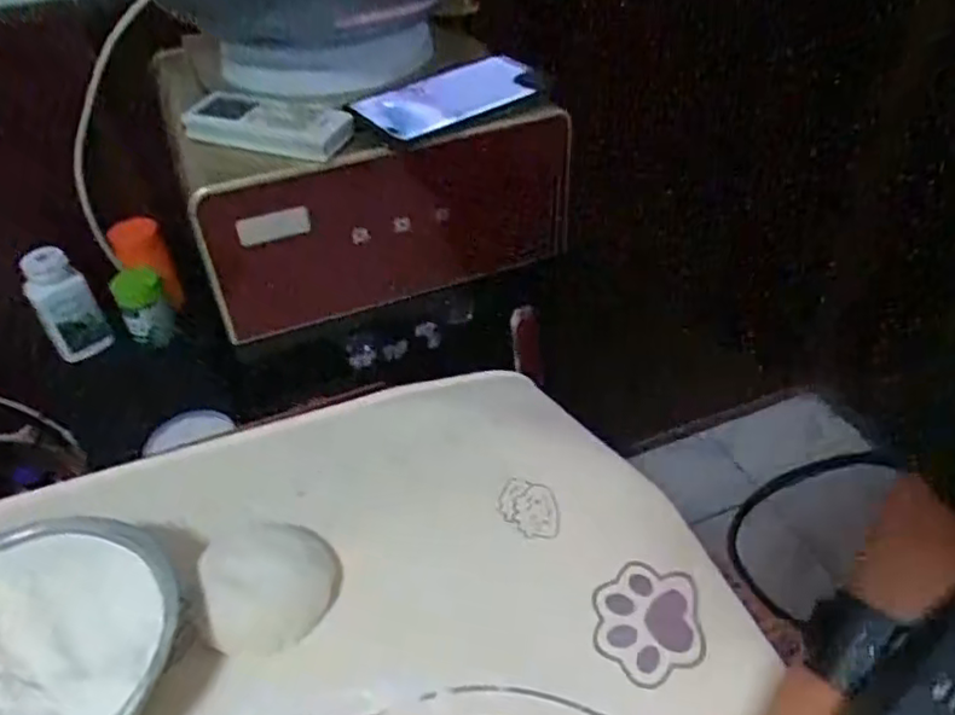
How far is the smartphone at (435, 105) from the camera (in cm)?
55.3
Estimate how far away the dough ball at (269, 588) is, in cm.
46.4
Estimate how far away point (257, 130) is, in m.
0.51
